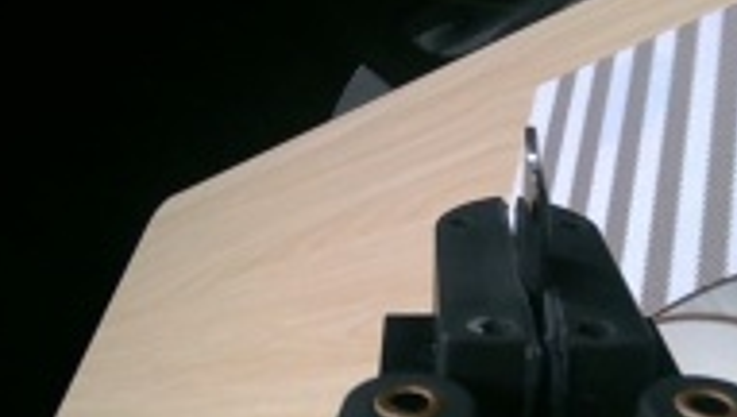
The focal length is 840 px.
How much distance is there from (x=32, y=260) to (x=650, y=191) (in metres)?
1.171

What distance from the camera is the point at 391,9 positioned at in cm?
167.8

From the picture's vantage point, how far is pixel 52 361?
1.318 m

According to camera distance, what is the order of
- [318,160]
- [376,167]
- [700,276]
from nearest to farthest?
[700,276] < [376,167] < [318,160]

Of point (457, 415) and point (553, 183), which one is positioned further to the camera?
point (553, 183)

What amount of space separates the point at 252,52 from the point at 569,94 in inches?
50.54

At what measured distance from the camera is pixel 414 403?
0.073m

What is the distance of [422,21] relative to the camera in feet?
5.589

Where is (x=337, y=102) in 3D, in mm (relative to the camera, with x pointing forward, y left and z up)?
(1756, 61, 221)

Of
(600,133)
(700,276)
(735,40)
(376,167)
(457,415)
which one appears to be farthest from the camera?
(376,167)

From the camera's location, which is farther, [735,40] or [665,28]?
[665,28]

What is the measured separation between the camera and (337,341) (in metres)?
0.448

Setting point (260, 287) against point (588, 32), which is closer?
point (588, 32)

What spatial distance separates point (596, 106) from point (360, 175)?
184 mm

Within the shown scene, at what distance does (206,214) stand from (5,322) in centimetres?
72.5

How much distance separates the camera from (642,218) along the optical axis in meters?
0.327

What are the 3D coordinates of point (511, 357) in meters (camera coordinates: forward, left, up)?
(0.078, -0.014, -0.014)

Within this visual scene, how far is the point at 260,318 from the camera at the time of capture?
533 millimetres

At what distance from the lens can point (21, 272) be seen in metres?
1.305

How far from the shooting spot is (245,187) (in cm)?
67.1

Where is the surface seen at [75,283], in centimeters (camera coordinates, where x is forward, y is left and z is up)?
(135.6, 46.0, -11.9)

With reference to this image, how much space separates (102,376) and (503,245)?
0.646 metres

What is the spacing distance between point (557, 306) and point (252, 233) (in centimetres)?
53.4
